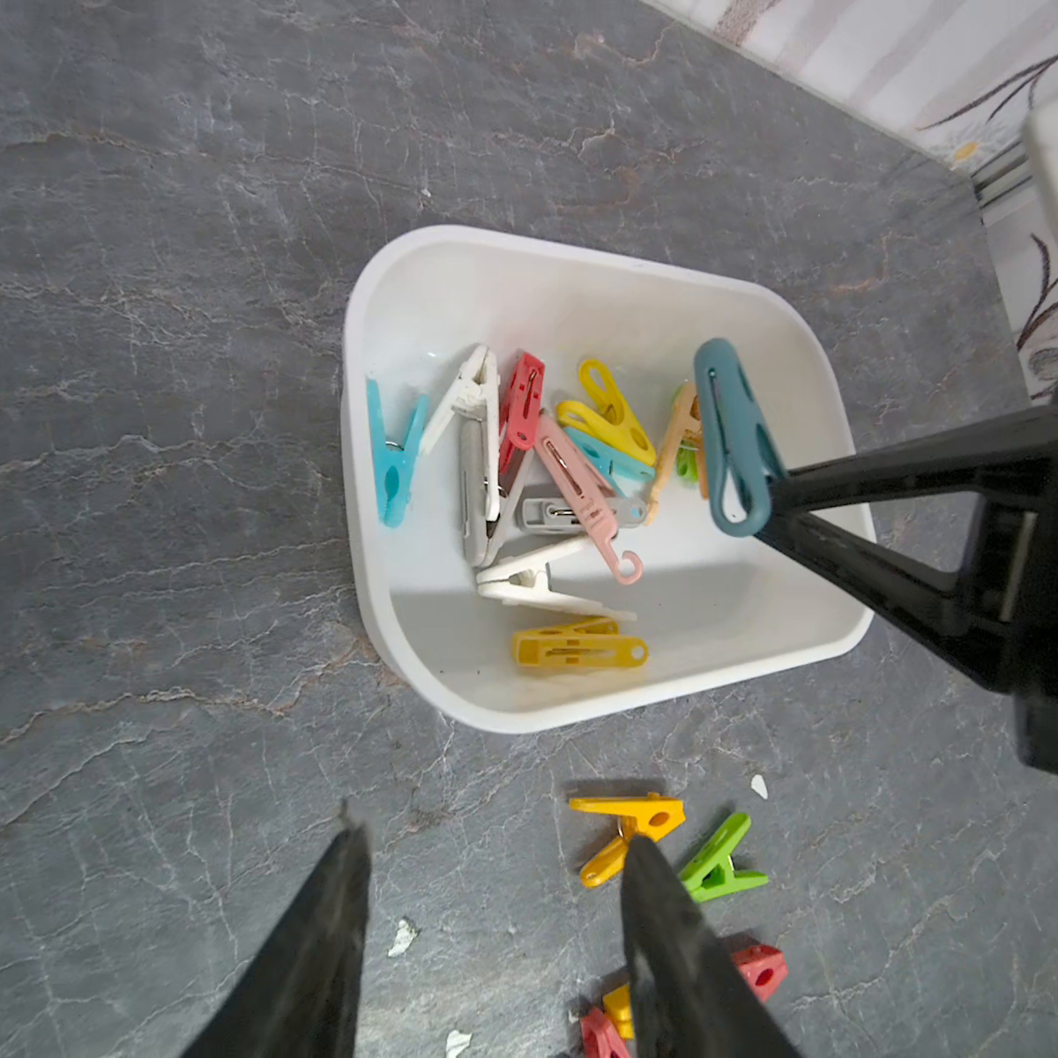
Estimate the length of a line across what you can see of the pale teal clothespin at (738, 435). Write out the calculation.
Real size ≈ 1.9 cm
Edges: (704, 440), (768, 432)
Apparent size = √((768 − 704)² + (440 − 432)²) = 64 px
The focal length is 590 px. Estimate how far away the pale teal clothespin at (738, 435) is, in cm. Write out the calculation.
Depth = focal length × real size ÷ apparent size = 590 × 1.9 ÷ 64 = 17.5 cm
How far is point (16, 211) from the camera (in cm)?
20.6
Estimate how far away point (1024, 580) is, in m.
0.136
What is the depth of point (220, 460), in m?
0.219
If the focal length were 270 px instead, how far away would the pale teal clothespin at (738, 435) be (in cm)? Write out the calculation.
Depth = focal length × real size ÷ apparent size = 270 × 1.9 ÷ 64 = 8.0 cm
